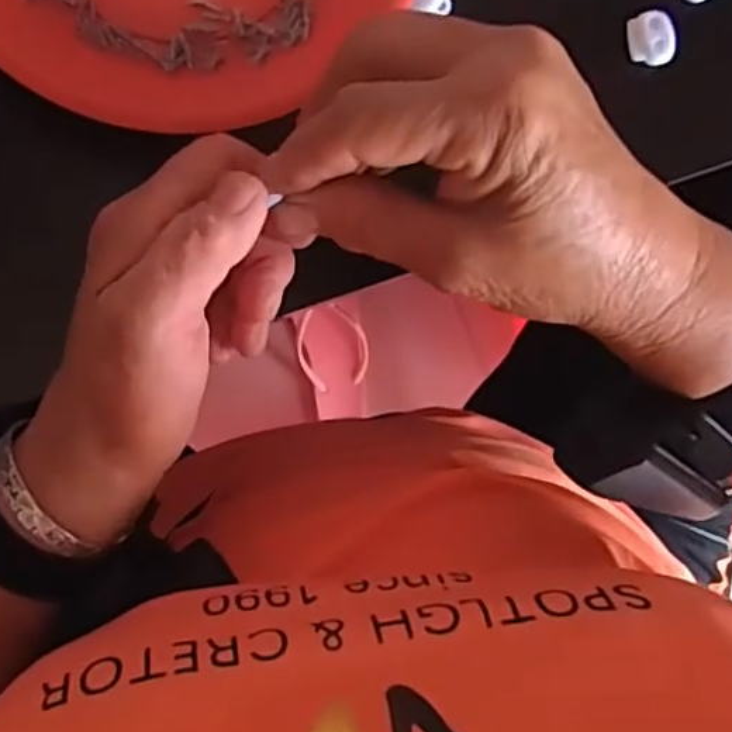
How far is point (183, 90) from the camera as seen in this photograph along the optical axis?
1.009 ft

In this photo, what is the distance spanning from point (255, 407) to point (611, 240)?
0.844 metres

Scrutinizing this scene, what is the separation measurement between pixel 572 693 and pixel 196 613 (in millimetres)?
105

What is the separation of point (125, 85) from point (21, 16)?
47 mm

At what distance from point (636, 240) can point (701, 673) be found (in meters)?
0.117

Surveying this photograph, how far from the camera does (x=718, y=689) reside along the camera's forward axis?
206 millimetres

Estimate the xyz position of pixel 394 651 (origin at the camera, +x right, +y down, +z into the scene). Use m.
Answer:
(0.007, 0.077, 0.218)

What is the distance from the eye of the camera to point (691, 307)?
25.3cm

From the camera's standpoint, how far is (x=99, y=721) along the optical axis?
0.200m

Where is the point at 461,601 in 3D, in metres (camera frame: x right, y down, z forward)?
(0.026, 0.068, 0.235)

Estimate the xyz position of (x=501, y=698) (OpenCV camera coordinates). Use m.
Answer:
(0.033, 0.084, 0.208)

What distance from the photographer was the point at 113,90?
0.297 metres

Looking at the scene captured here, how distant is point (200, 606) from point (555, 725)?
103 millimetres

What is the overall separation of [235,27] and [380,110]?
5.45 inches

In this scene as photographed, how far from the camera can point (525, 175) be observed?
0.712 feet

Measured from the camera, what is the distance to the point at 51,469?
245mm

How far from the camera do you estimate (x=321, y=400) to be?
1.069 meters

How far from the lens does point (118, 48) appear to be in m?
0.307
